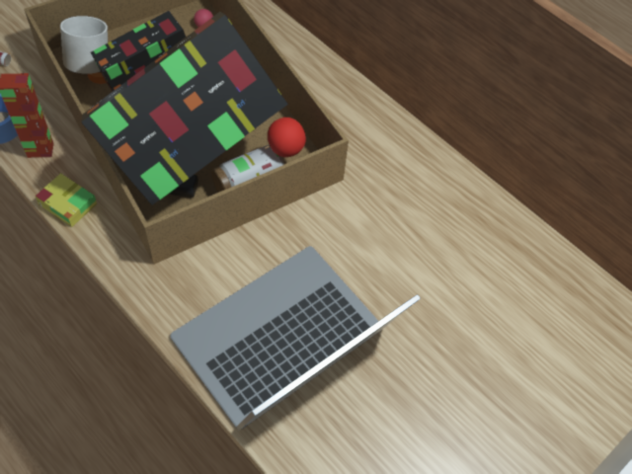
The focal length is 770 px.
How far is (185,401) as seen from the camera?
206.9cm

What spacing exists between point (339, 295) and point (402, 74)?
1.623 ft

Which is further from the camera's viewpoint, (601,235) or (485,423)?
(601,235)

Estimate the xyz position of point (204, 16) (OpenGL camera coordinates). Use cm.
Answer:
(-24.2, 48.0, -168.4)

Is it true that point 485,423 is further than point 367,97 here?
No

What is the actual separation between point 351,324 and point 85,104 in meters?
0.724

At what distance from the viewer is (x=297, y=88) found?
151.0 cm

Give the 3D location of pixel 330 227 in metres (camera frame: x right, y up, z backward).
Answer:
(0.027, 0.018, -1.453)

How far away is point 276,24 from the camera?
174.2 cm

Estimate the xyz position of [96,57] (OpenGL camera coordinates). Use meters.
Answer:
(-0.420, 0.343, -1.481)

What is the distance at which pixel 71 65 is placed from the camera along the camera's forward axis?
1.563 metres

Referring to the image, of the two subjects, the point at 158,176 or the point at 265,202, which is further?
the point at 265,202

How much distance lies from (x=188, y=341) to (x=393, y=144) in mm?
585

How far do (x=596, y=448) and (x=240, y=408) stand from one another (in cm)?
57.8

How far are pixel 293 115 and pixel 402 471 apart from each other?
745mm

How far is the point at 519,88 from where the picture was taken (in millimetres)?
1333

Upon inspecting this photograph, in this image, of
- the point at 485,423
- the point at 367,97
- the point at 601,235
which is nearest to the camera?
the point at 485,423

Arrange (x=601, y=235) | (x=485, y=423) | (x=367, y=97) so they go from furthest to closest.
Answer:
(x=367, y=97)
(x=601, y=235)
(x=485, y=423)

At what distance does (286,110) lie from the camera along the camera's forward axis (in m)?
1.602

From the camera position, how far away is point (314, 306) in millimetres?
1347

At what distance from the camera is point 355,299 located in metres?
1.359

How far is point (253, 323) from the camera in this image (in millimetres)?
1325

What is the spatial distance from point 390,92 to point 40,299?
1.208 meters
